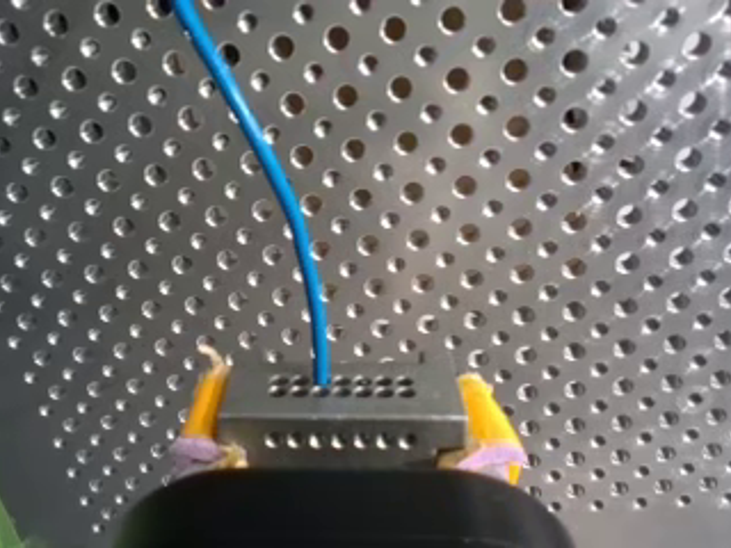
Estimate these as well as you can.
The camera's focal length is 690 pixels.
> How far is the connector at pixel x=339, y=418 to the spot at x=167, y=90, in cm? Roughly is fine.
About 18 centimetres.
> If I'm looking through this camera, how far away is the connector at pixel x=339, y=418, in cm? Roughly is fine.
About 11 centimetres.
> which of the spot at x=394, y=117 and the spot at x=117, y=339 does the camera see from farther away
The spot at x=117, y=339, I'd say.
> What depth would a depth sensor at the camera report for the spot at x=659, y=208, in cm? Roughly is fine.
27 centimetres, roughly.
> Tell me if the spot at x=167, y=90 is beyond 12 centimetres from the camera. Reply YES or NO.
YES
